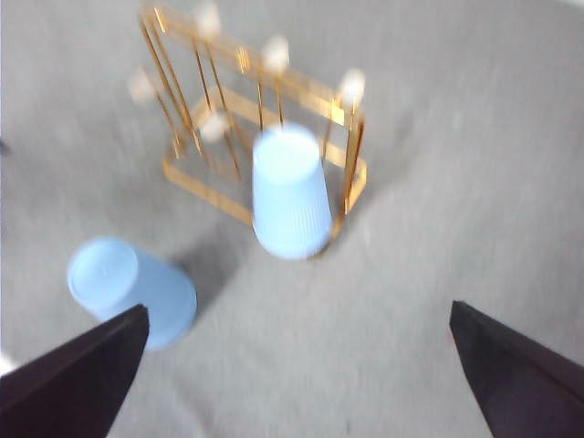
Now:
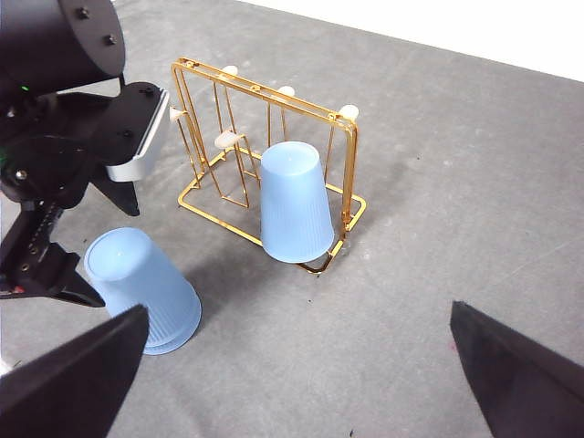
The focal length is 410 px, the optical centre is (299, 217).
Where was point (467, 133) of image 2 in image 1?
[482, 84]
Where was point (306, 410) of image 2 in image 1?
[305, 404]
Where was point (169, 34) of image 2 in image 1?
out of view
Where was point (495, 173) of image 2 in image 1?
[509, 136]
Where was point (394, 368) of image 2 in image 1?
[392, 361]
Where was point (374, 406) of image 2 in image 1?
[371, 400]
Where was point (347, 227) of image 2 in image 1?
[346, 207]
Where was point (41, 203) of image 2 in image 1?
moved
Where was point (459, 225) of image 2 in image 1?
[465, 201]
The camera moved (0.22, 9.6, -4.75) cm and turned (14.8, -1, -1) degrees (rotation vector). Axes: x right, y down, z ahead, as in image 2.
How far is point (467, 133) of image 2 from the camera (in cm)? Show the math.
In image 1: (482, 84)
Lens distortion: small
With the camera's turn undone = (482, 84) rotated by (-14.8, 1, 1) degrees = (483, 197)
Disparity in y = 197 − 133 = 64 px
Pixels from centre = 197 − 217 = -20 px
Depth = (focal length × move down − pixels from centre × move ahead) / disparity = (410 × 9.6 − (-20) × (-4.75)) / 64 = (3936 − 95) / 64 = 3841 / 64 = 60.0 cm
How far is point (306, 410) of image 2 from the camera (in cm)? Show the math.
In image 1: (305, 404)
Lens distortion: small
With the camera's turn undone = (305, 404) rotated by (-14.8, 1, 1) degrees = (309, 553)
Disparity in y = 553 − 410 = 143 px
Pixels from centre = 553 − 217 = 336 px
Depth = (focal length × move down − pixels from centre × move ahead) / disparity = (410 × 9.6 − 336 × (-4.75)) / 143 = (3936 − (-1596)) / 143 = 5532 / 143 = 38.7 cm
